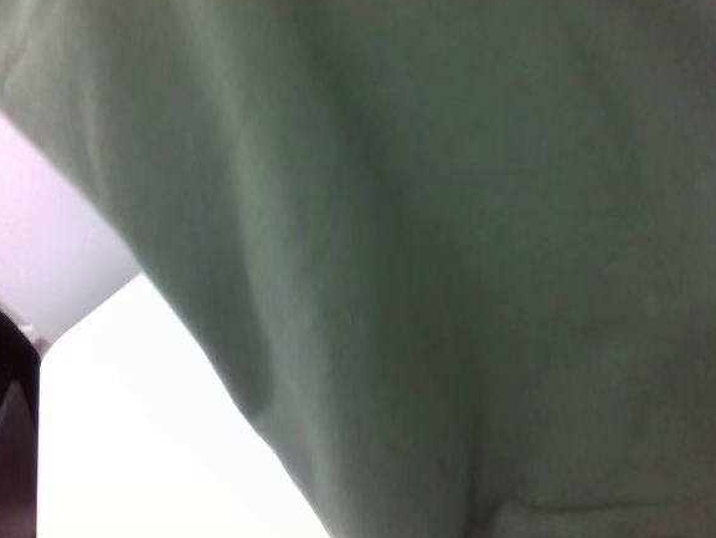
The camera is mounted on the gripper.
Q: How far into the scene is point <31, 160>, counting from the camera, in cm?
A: 65.0 cm
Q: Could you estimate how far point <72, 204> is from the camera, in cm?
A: 67.1 cm
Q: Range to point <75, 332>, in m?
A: 0.666 m
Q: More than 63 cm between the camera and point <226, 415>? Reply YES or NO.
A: NO
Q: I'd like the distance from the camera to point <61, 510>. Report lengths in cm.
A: 45.7 cm
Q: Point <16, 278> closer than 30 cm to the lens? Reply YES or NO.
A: NO
